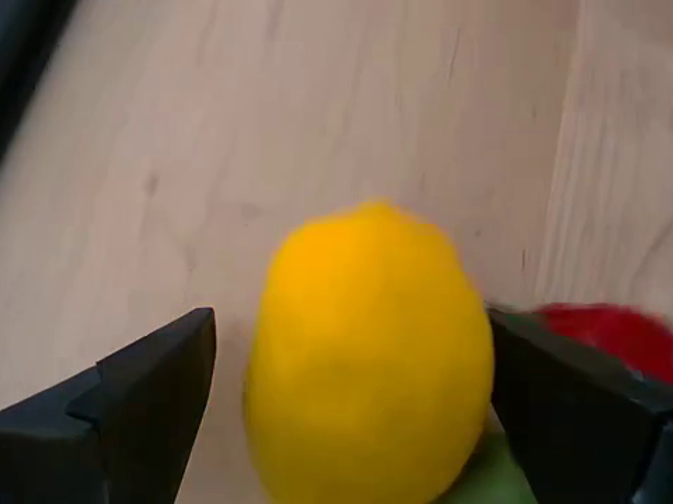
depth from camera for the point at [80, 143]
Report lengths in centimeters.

12.9cm

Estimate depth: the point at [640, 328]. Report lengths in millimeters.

113mm

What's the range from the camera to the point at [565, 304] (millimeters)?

126mm

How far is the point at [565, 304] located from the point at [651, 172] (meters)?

0.049m

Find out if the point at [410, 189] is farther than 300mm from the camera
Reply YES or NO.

NO

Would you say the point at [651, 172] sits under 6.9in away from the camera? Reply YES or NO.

YES

